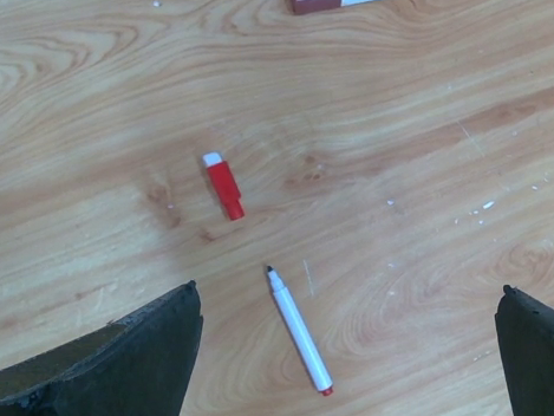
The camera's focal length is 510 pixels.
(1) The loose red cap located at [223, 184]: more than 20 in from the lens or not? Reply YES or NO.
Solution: NO
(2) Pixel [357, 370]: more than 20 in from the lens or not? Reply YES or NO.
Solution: NO
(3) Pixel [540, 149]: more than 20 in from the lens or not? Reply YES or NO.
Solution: NO
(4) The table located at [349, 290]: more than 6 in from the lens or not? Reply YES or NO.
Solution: YES
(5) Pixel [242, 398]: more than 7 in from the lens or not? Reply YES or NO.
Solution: YES
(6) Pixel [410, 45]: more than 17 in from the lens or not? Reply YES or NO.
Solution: NO
